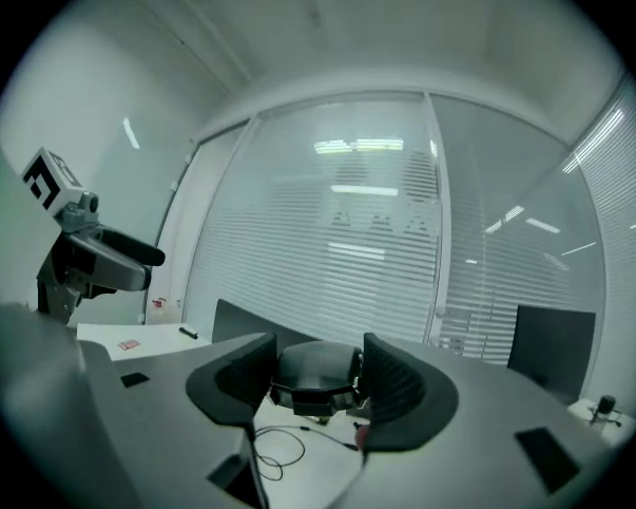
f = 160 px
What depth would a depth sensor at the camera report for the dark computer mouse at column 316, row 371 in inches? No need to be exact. 3in
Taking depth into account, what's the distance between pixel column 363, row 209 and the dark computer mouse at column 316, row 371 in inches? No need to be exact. 25in
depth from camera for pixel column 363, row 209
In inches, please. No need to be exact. 25in
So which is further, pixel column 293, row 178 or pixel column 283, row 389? pixel column 293, row 178
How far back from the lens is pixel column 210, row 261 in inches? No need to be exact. 34in
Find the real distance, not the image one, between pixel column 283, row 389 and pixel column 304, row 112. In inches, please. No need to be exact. 56in
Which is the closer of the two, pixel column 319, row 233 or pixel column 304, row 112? pixel column 319, row 233
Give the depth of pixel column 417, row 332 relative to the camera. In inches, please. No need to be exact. 19in
